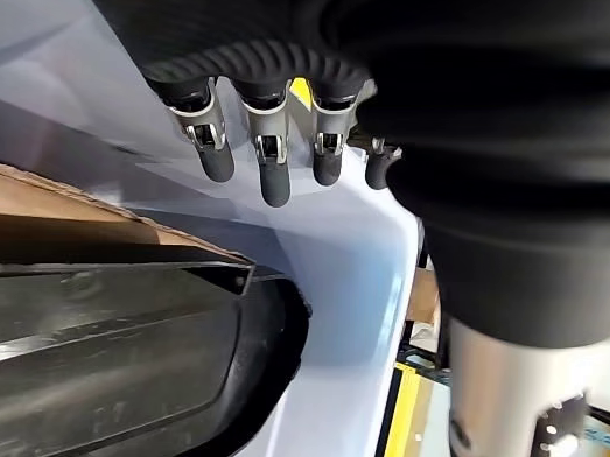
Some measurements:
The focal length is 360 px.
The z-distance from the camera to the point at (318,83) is 4.7 in.
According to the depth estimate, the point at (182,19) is 2.8 in from the camera.
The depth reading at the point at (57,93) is 5.9 in.
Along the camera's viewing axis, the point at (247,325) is 10.6 in out.
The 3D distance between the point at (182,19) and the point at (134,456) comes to 9.2 in.
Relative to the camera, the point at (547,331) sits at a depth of 2.3 in.
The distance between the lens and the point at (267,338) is 11.3 in.
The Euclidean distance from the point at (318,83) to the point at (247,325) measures 7.8 in.
